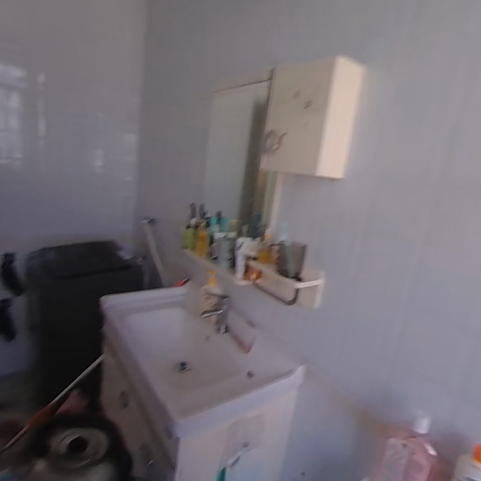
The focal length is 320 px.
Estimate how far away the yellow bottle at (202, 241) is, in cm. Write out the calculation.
Edges: (203, 228), (200, 256)
Real span ≈ 12.9 cm
Apparent span = √((203 − 200)² + (256 − 228)²) = 28 px
Distance from the camera = focal length × real span ÷ apparent span = 320 × 12.9 ÷ 28 = 147.4 cm
